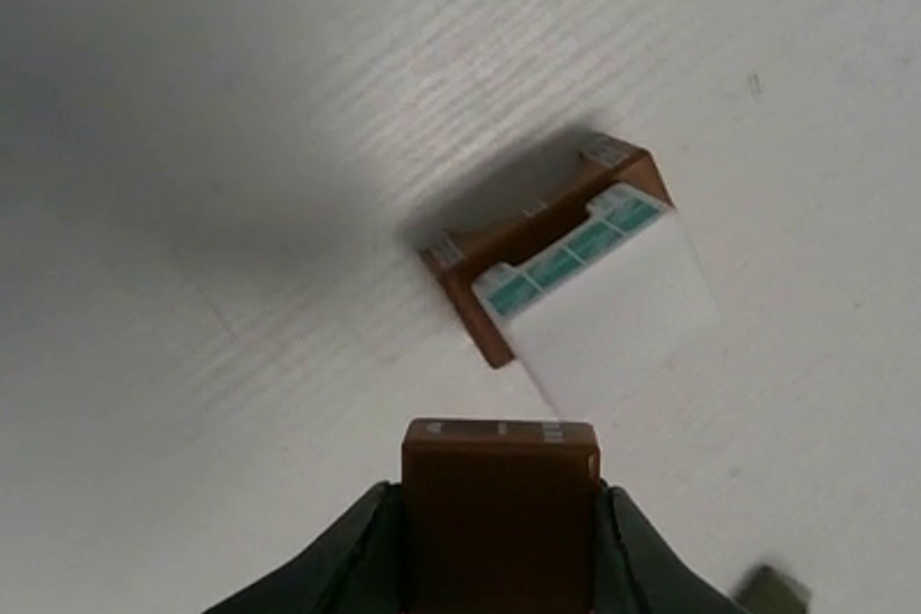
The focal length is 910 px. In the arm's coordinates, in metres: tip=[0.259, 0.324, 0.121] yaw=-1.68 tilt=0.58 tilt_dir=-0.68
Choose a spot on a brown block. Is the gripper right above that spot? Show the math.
Brown block: at (499, 490)
Where the gripper would land: (500, 500)
Gap right in the picture ≈ -0.003 m
Gap up in the picture ≈ 0.008 m
Picture right, in the arm's axes = (cos(yaw), sin(yaw)) = (cos(-1.68), sin(-1.68)) = (-0.109, -0.994)
Picture up, in the arm's axes = (-sin(yaw), cos(yaw)) = (0.994, -0.109)
Move = gap right * picture right + gap up * picture up = -0.003 * (-0.109, -0.994) + 0.008 * (0.994, -0.109) = (0.008, 0.002) m
Target = tip + move = (0.259, 0.324) + (0.008, 0.002) = (0.267, 0.326) m
Distance to move = sqrt(0.008^2 + 0.002^2) = 0.008 m
Lined up (within 0.02 m)? 0.008 < 0.02, so yes
